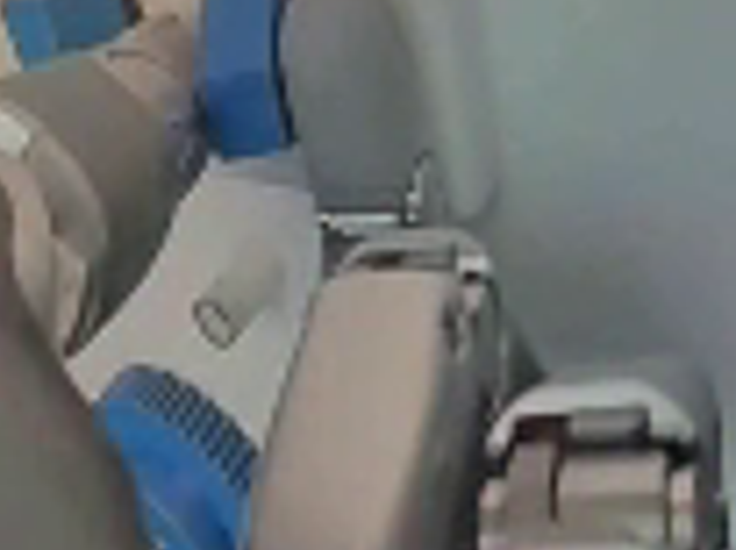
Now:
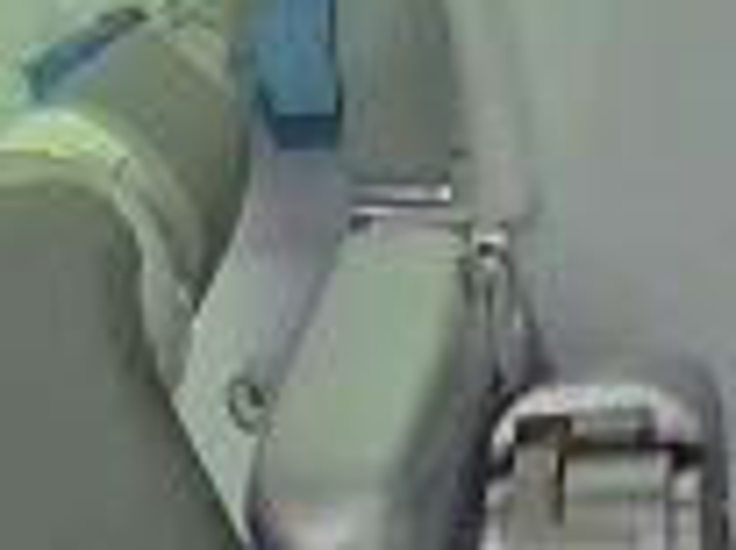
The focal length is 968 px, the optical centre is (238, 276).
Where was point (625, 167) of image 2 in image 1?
[588, 172]
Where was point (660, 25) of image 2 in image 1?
[634, 51]
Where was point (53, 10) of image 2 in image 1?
out of view
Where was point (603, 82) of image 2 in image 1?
[572, 90]
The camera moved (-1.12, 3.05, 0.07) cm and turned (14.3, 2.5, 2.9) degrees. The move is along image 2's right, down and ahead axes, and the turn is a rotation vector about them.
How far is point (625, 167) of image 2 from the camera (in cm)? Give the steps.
Match in image 1: (588, 172)
Lens distortion: too large to triangulate
Depth ≈ 12.8 cm
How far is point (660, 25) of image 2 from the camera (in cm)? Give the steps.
Match in image 1: (634, 51)
Lens distortion: too large to triangulate
Depth ≈ 11.7 cm
